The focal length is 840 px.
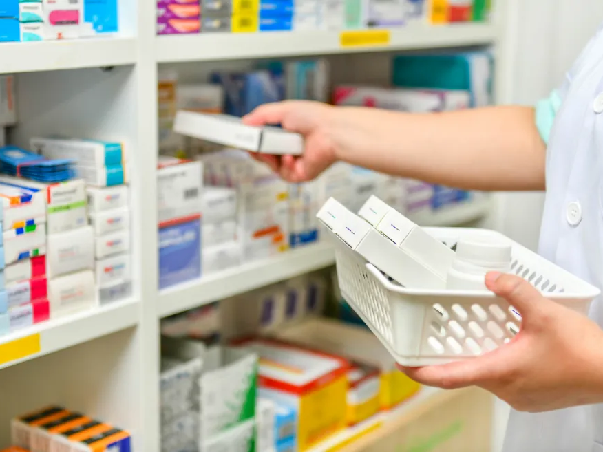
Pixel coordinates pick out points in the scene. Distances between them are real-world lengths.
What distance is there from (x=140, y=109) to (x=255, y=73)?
0.48 m

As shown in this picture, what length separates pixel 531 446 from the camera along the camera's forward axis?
108cm

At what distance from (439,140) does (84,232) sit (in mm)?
550

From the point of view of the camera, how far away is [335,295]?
218 centimetres

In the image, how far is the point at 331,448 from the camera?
1.61 metres

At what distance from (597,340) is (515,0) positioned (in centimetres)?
142

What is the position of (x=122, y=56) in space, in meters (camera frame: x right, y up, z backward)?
(-0.24, 0.23, -1.12)

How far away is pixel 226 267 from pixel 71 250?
0.34 meters

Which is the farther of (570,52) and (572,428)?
(570,52)

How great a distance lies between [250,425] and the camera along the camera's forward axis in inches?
57.6

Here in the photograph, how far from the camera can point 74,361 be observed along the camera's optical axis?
4.34 ft

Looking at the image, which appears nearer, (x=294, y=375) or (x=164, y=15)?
(x=164, y=15)

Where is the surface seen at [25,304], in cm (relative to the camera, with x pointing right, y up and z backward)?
(-35, -10, -107)

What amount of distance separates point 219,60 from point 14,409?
33.4 inches

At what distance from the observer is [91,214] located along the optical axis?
115cm

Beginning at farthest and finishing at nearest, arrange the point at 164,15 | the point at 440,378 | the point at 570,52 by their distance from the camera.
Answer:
the point at 570,52 → the point at 164,15 → the point at 440,378

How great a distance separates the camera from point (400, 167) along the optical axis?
4.34ft

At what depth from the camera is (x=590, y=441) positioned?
100 cm

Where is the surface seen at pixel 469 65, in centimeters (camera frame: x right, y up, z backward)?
(38, 36, -188)

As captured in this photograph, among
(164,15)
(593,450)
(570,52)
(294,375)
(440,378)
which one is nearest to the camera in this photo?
(440,378)

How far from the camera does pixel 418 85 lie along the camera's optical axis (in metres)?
1.99

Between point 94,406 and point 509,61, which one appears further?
point 509,61

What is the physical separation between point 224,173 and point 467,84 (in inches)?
28.5
